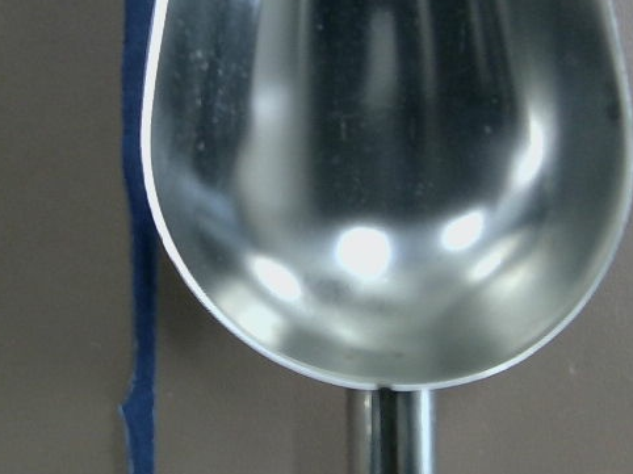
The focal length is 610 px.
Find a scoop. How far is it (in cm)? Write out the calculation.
Position in the image: (389, 149)
Edges: (159, 231), (621, 231)
Span in pixels = 621 - 159 = 462 px
Physical span ~ 12.2 cm
Distance from the camera = focal length * physical span / span in pixels = 610 * 12.2 / 462 = 16.1 cm
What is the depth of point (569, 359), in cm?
17.4
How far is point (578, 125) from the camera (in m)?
0.159
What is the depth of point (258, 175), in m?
0.150
